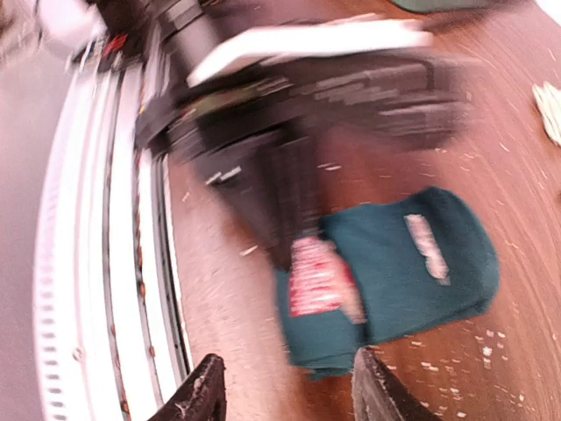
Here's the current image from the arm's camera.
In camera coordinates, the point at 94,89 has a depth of 286 mm.
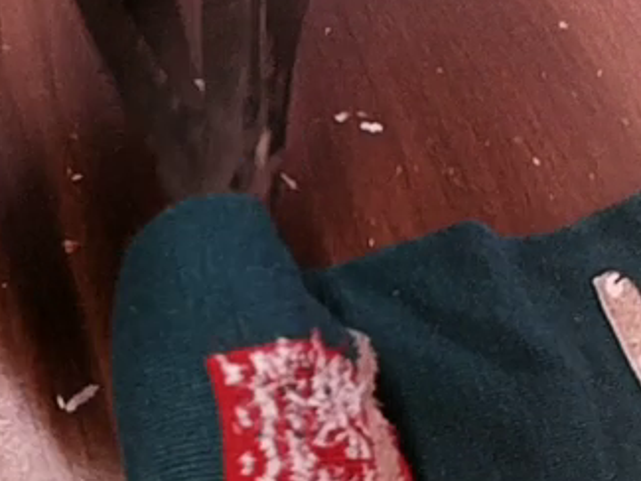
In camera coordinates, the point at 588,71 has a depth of 165 mm.
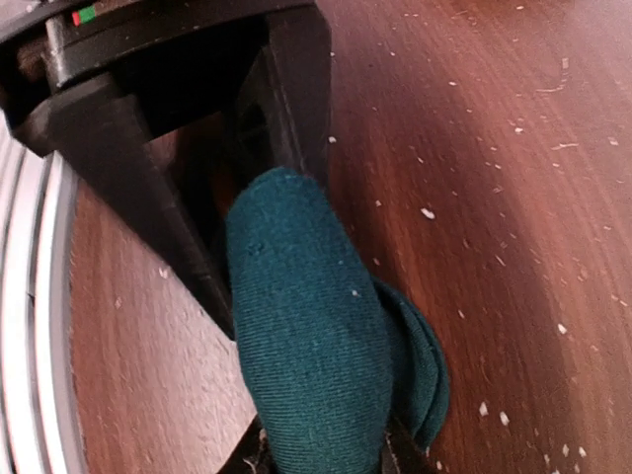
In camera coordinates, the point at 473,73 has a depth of 149 mm.
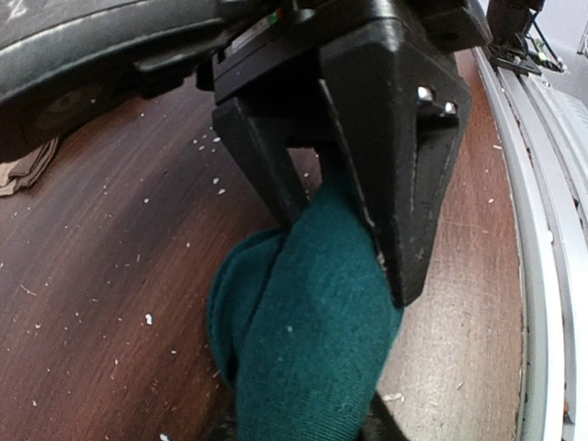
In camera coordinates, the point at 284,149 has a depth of 99 mm.
